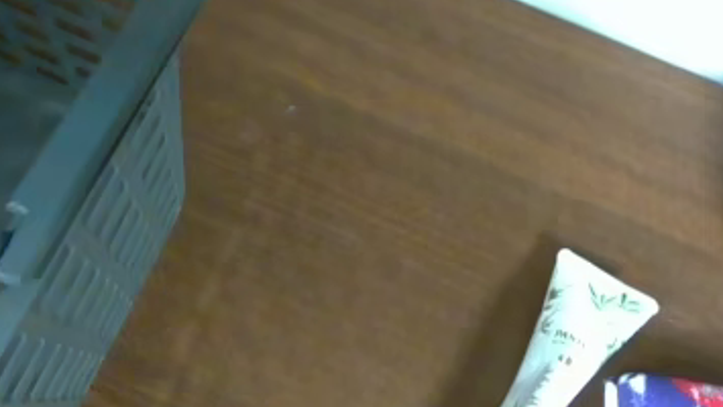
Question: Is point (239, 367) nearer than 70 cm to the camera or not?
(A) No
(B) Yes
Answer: B

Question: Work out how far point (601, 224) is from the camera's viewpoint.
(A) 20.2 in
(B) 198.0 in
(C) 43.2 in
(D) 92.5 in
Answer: A

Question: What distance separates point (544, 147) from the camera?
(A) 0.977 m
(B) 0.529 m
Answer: B

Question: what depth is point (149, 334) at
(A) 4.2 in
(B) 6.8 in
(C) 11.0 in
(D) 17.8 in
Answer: D

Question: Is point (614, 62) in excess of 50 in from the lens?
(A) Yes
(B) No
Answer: B

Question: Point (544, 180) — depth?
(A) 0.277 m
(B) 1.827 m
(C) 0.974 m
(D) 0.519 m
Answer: D

